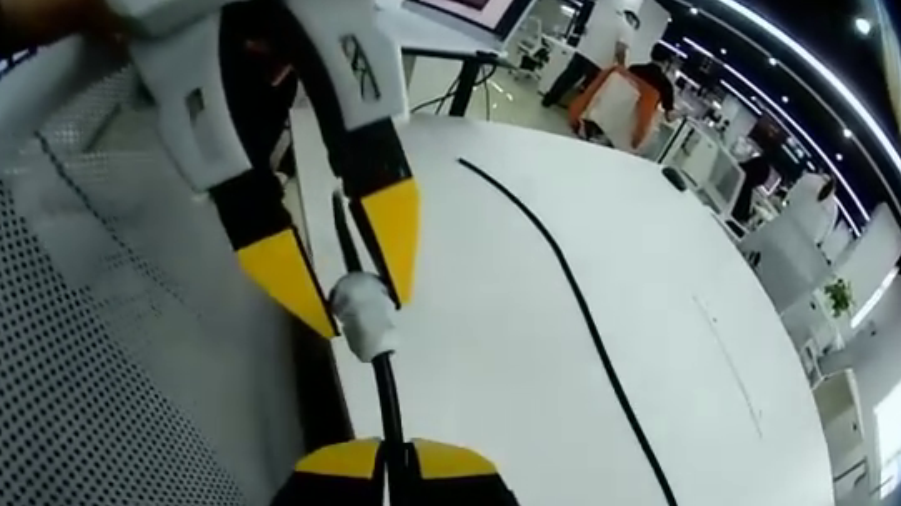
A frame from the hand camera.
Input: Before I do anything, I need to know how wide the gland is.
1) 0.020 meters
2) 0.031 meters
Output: 1)
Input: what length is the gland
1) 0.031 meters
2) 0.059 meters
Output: 1)
